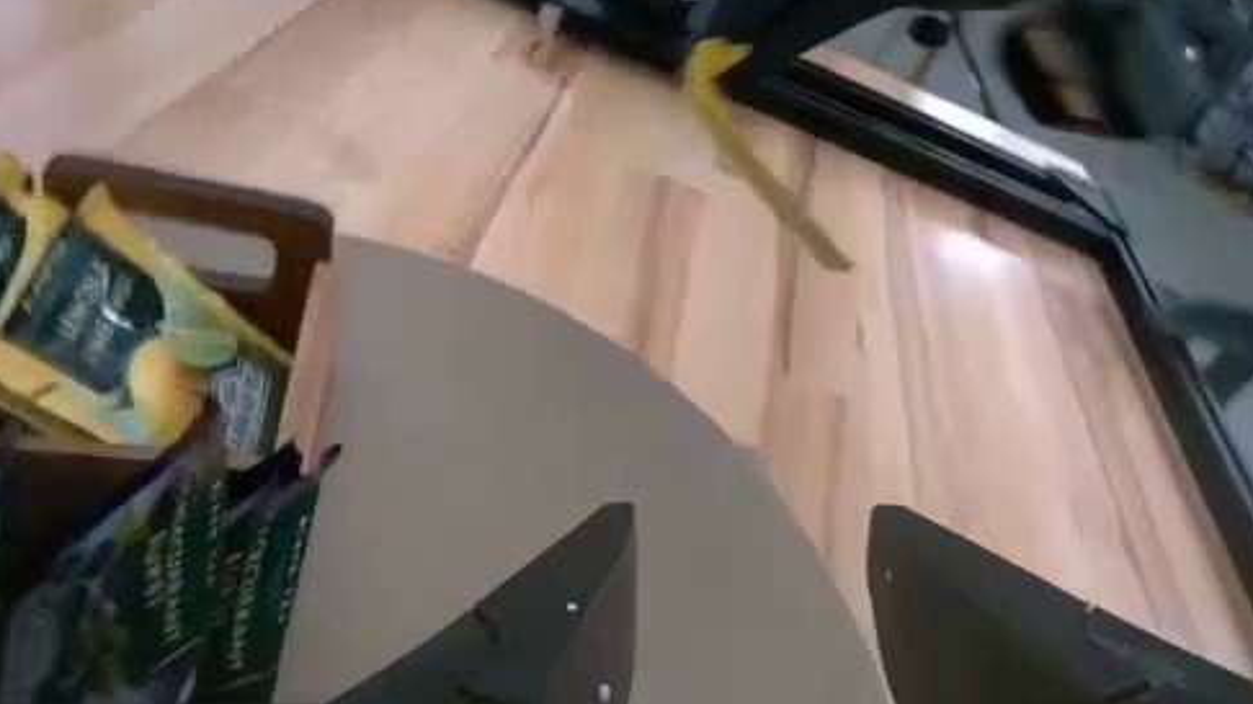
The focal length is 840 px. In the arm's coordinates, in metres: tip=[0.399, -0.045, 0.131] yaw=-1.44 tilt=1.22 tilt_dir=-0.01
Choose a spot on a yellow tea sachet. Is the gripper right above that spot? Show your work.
Yellow tea sachet: at (119, 339)
Where the gripper would land: below the image
Gap right in the image ~ -0.124 m
Gap up in the image ~ 0.089 m
Image right, in the arm's axes = (cos(yaw), sin(yaw)) = (cos(-1.44), sin(-1.44)) = (0.130, -0.991)
Image up, in the arm's axes = (-sin(yaw), cos(yaw)) = (0.991, 0.130)
Move = gap right * image right + gap up * image up = -0.124 * (0.130, -0.991) + 0.089 * (0.991, 0.130) = (0.072, 0.134) m
New position = tip + move = (0.399, -0.045) + (0.072, 0.134) = (0.471, 0.089) m
Distance to move = sqrt(0.072**2 + 0.134**2) = 0.152 m
Lined up (within 0.02 m)? 0.152 >= 0.02, so no
